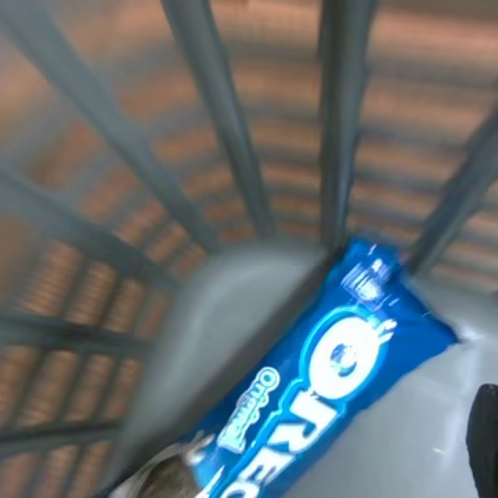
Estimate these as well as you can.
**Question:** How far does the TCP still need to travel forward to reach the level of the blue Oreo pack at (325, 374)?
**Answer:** 5.4 centimeters

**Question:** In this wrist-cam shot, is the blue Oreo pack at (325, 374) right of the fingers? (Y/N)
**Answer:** Y

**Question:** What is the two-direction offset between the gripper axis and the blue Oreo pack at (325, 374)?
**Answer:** right by 3.7 centimeters; down by 3.8 centimeters

